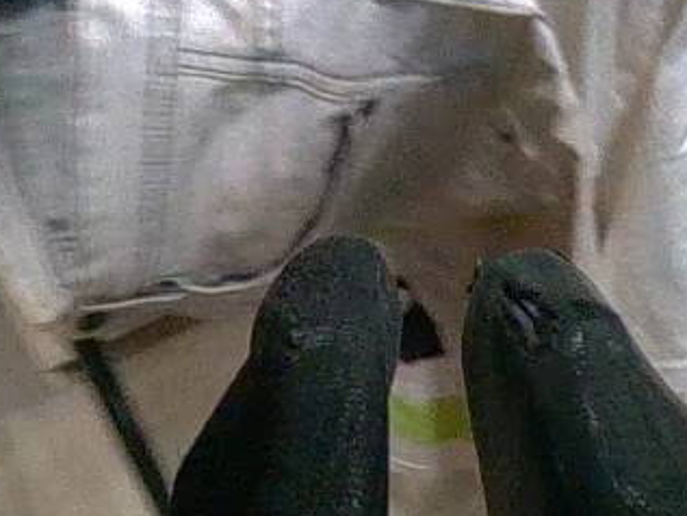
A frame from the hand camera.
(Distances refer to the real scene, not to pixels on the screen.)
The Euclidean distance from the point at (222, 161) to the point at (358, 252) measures 9.2 inches.
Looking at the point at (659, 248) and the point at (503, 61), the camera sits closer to the point at (503, 61).
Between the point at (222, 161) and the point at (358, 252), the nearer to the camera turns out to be the point at (358, 252).
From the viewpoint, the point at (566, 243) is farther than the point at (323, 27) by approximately 2.1 inches.
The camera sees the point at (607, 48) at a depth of 13.0 inches.
